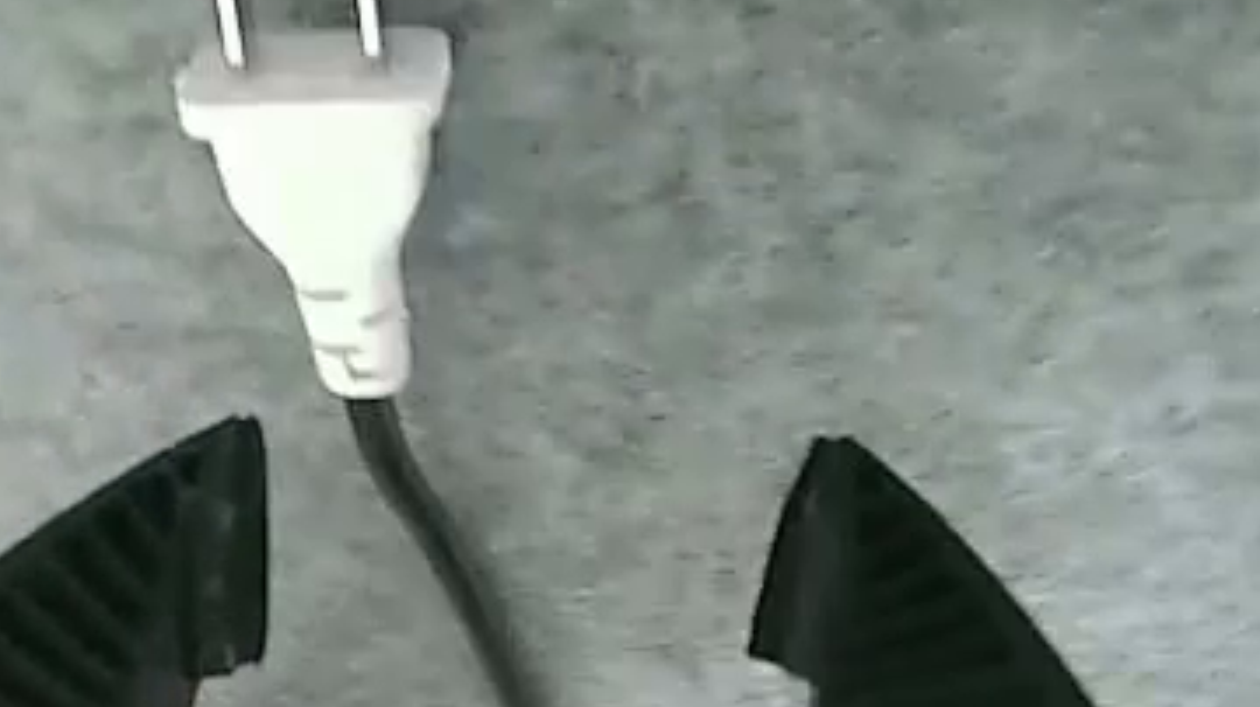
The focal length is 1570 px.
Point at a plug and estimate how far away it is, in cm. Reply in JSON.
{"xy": [313, 120], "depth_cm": 14.2}
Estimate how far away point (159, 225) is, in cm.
17.1
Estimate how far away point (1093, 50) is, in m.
0.146
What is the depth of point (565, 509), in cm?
19.9
